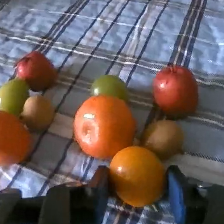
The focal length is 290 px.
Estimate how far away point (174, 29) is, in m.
0.268
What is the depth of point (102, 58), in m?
0.246
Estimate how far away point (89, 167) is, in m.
0.180
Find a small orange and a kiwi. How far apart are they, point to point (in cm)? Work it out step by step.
Small orange: pixel (138, 175), depth ≈ 13.1 cm
Kiwi: pixel (164, 138), depth ≈ 17.0 cm
Offset in the image plane ≈ 2.0 cm
Depth offset = 17.0 - 13.1 = 3.9 cm
Straight-line distance = √(offset in the image plane² + depth offset²) = √(2.0² + 3.9²) = 4.4 cm
